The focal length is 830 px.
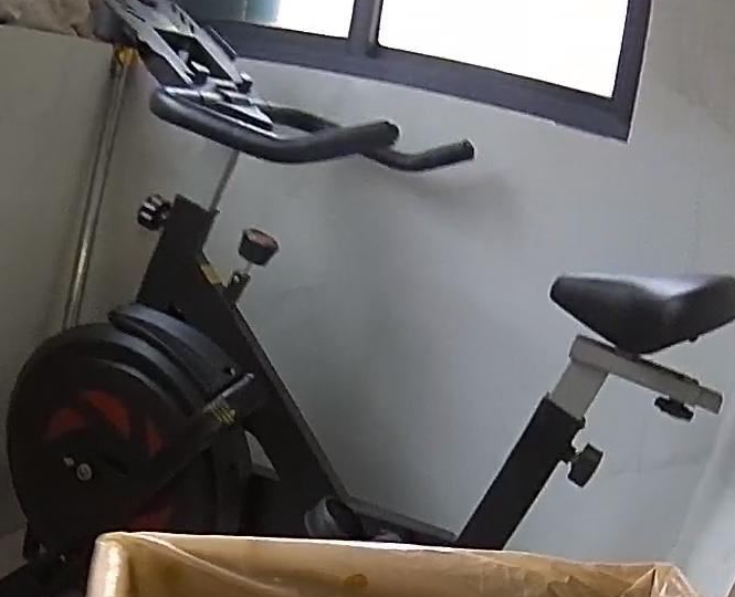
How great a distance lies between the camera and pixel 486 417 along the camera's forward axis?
1.295 metres

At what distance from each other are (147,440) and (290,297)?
1.209ft

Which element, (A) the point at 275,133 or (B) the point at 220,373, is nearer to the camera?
(A) the point at 275,133

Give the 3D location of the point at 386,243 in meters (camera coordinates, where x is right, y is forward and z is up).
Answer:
(0.032, 1.340, 0.088)

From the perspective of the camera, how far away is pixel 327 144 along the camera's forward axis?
0.865 meters

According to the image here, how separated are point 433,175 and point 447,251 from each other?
0.396ft

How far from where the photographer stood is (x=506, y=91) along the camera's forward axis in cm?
134.8

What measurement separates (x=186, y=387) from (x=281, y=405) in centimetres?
14.2

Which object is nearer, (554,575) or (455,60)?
(554,575)

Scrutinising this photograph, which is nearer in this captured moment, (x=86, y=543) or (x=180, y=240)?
(x=180, y=240)

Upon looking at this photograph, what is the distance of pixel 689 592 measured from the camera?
0.382m

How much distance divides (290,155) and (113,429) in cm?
57.3

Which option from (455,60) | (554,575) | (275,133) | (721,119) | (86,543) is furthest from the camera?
(455,60)

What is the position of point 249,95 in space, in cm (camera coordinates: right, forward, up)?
(-15.9, 116.2, 29.4)

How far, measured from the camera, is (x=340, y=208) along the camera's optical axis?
136.2 centimetres

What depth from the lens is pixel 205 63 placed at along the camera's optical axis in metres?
1.172

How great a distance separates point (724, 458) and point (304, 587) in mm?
964

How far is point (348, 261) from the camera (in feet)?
4.494

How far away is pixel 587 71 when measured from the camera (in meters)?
1.351

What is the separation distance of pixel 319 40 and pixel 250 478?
79.7 cm

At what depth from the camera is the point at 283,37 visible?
1.499 metres

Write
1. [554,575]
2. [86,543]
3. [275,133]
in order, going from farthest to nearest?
[86,543] > [275,133] > [554,575]

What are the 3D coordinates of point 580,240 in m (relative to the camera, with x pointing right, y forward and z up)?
(0.325, 1.228, 0.094)
